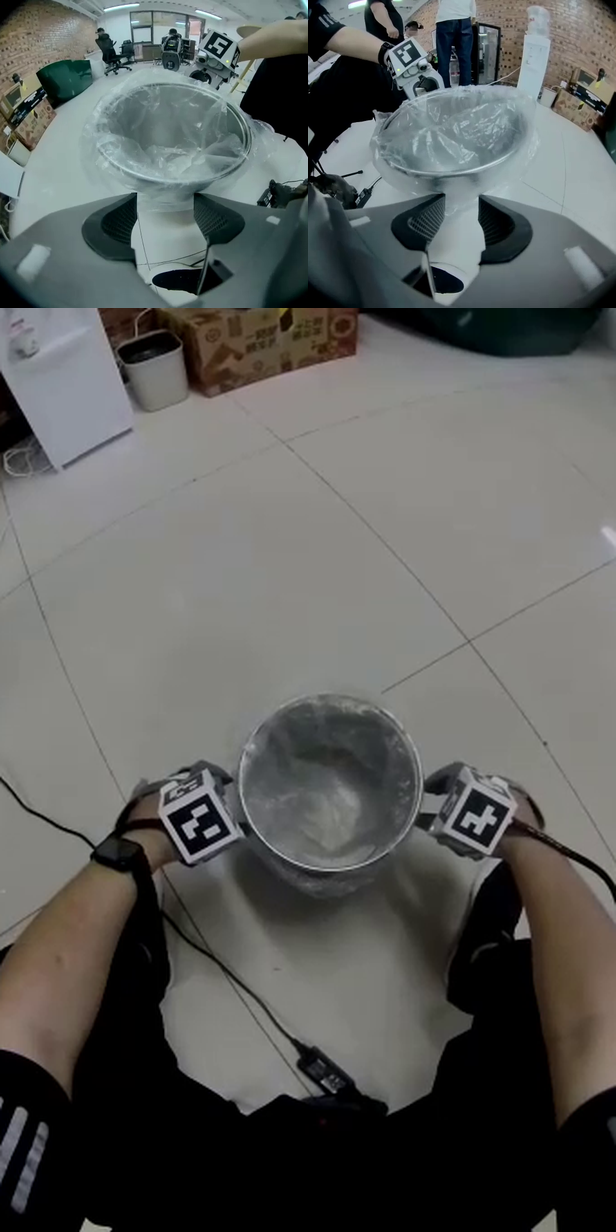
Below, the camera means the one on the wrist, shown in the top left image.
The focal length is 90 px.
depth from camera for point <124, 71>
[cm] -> 190.4 cm
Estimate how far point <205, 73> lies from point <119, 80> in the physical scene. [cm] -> 176.8 cm
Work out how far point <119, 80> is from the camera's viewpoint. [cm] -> 131.4 cm
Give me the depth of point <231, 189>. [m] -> 0.313 m
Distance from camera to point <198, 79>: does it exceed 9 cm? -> Yes
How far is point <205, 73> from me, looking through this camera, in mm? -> 162 mm
